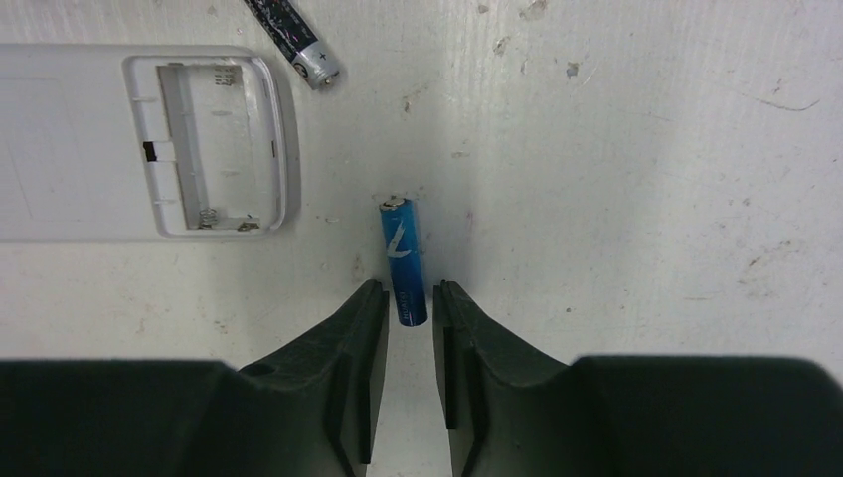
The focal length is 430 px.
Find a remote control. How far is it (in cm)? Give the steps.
Location: (80, 140)
Endpoints: (144, 47), (144, 239)
Size in pixels = 239 - 47 = 192 px
True size: about 5.2 cm
Depth = focal length * true size / size in pixels = 430 * 5.2 / 192 = 11.6 cm
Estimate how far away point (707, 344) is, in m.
0.162
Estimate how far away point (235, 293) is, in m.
0.150
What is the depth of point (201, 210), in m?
0.132
